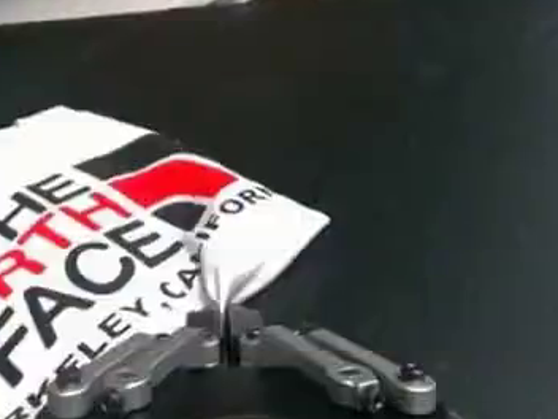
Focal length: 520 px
**For this image, determine the depth of pixel 230,111. Round it. Answer in a sentence.**
I'd say 39 cm.

**Pixel 382,45 from pixel 230,111, distance? Round it. Answer in a sentence.**
I get 14 cm.

**Depth estimate for pixel 262,242, please. Round it. Answer in a sentence.**
I'd say 25 cm.

**Tell me if pixel 446,59 is beyond 64 cm from the camera.**
Nope.

**which of pixel 382,45 and pixel 550,110 does the camera see from farther away
Answer in a sentence.**
I think pixel 382,45.

**Compute the norm of the vector from pixel 314,48 to pixel 262,242. Round it. Tell me briefly.**
~26 cm

**Say how far pixel 446,59 is from pixel 550,110. Round it. Tell me briefly.**
~10 cm

